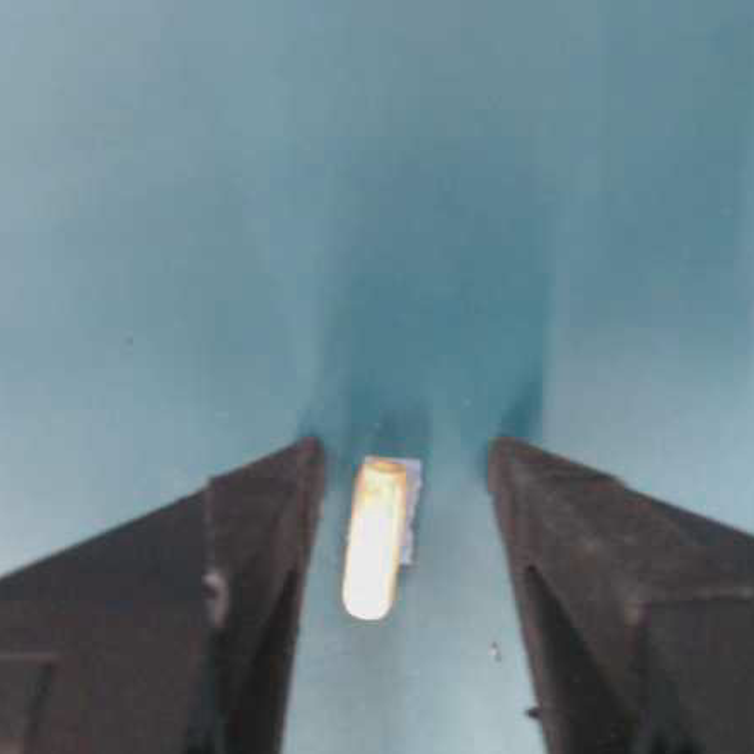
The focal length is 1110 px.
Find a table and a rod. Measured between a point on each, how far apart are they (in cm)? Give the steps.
Table: at (87, 256), depth: about 15.9 cm
Rod: at (376, 534), depth: about 16.6 cm
Offset across the image: about 5.8 cm
Depth offset = 16.6 - 15.9 = 0.7 cm
Straight-line distance = sqrt(offset across the image^2 + depth offset^2) = sqrt(5.8^2 + 0.7^2) = 5.8 cm
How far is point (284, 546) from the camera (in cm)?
13.0
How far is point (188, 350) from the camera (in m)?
0.16
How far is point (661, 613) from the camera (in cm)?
9.3
